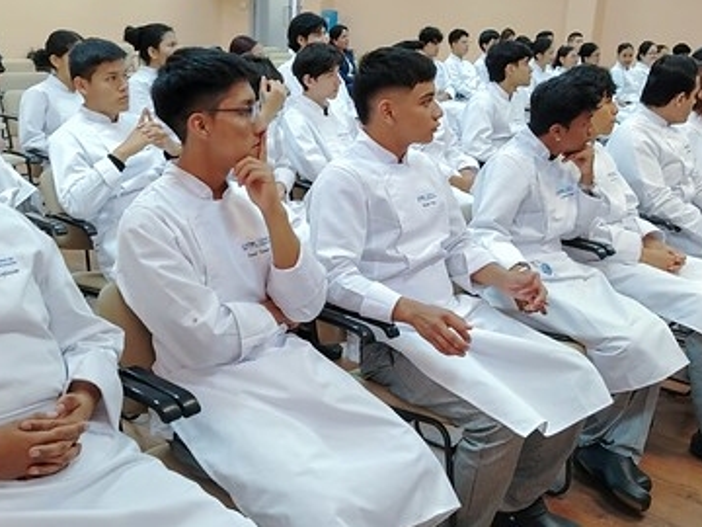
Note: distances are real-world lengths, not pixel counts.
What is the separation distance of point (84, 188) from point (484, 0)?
10214 mm

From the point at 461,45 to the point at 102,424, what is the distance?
27.9ft

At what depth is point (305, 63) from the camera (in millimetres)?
4048

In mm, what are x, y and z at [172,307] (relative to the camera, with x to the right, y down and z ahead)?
(-326, 80, 1578)

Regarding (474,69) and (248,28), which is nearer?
(474,69)

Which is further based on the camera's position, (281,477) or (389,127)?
(389,127)

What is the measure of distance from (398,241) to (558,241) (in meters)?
0.64

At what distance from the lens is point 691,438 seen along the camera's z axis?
9.05 feet

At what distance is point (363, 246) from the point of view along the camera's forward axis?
2.08 m

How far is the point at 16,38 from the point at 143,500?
10.3 m

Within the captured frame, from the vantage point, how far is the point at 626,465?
234 centimetres

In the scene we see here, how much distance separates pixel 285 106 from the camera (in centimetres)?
415

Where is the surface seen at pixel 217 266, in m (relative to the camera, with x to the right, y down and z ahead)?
(-0.26, 0.01, 1.71)

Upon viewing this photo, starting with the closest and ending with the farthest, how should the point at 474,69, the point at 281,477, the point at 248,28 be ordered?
the point at 281,477 < the point at 474,69 < the point at 248,28

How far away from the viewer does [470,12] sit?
1224 centimetres

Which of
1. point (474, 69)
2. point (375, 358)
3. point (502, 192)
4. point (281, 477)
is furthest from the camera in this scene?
point (474, 69)

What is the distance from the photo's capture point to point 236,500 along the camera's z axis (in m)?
1.48

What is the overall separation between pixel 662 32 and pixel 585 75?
9.56 meters

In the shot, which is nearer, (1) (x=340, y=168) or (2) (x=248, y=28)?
(1) (x=340, y=168)

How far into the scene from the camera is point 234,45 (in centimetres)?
505

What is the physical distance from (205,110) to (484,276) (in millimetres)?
886

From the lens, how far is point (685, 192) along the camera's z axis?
3199mm

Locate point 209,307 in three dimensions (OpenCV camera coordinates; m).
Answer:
(-0.26, 0.08, 1.60)
